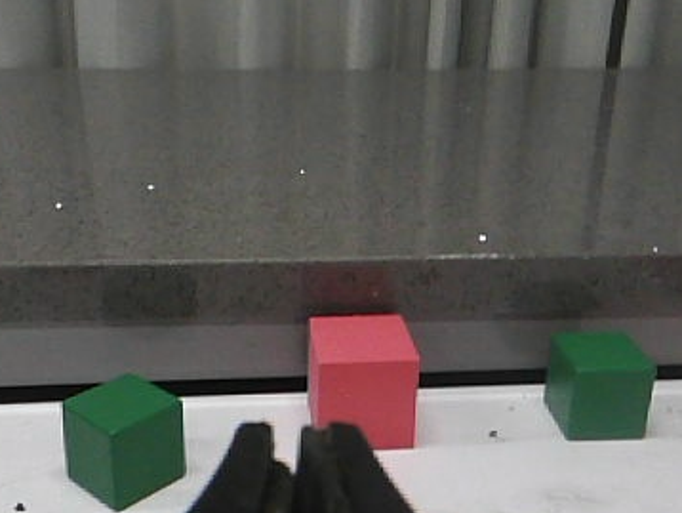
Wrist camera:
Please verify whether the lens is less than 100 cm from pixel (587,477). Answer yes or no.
yes
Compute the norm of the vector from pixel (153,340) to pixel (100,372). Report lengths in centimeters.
4.3 cm
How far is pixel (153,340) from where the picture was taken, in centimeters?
59.6 cm
